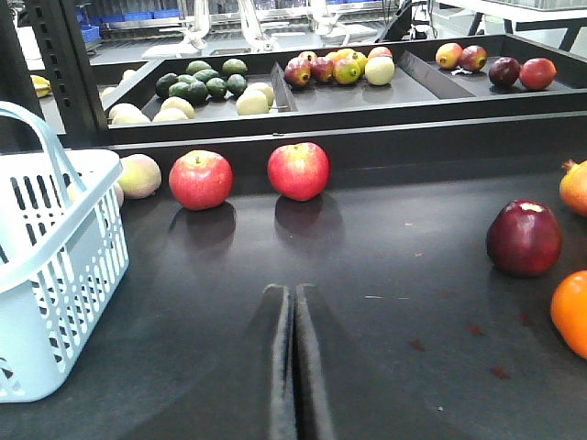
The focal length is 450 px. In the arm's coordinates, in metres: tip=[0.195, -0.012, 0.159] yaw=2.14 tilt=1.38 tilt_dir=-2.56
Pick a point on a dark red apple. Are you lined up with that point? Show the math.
Dark red apple: pixel (525, 238)
Going straight down, the gripper lands: below the image
Offset right in the image ~ 0.244 m
Offset up in the image ~ 0.311 m
Image right, in the arm's axes = (cos(yaw), sin(yaw)) = (cos(2.14), sin(2.14)) = (-0.539, 0.842)
Image up, in the arm's axes = (-sin(yaw), cos(yaw)) = (-0.842, -0.539)
Move = offset right * image right + offset up * image up = 0.244 * (-0.539, 0.842) + 0.311 * (-0.842, -0.539) = (-0.393, 0.038) m
New position = tip + move = (0.195, -0.012) + (-0.393, 0.038) = (-0.198, 0.026) m
Distance to move = sqrt((-0.393)**2 + 0.038**2) = 0.395 m
Lined up (within 0.02 m)? 0.395 >= 0.02, so no
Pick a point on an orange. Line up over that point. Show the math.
Orange: pixel (570, 298)
Going straight down, the gripper lands: below the image
Offset right in the image ~ 0.247 m
Offset up in the image ~ 0.222 m
Image right, in the arm's axes = (cos(yaw), sin(yaw)) = (cos(2.14), sin(2.14)) = (-0.539, 0.842)
Image up, in the arm's axes = (-sin(yaw), cos(yaw)) = (-0.842, -0.539)
Move = offset right * image right + offset up * image up = 0.247 * (-0.539, 0.842) + 0.222 * (-0.842, -0.539) = (-0.320, 0.088) m
New position = tip + move = (0.195, -0.012) + (-0.320, 0.088) = (-0.125, 0.076) m
Distance to move = sqrt((-0.320)**2 + 0.088**2) = 0.332 m
Lined up to begin with (within 0.02 m)? 0.332 >= 0.02, so no
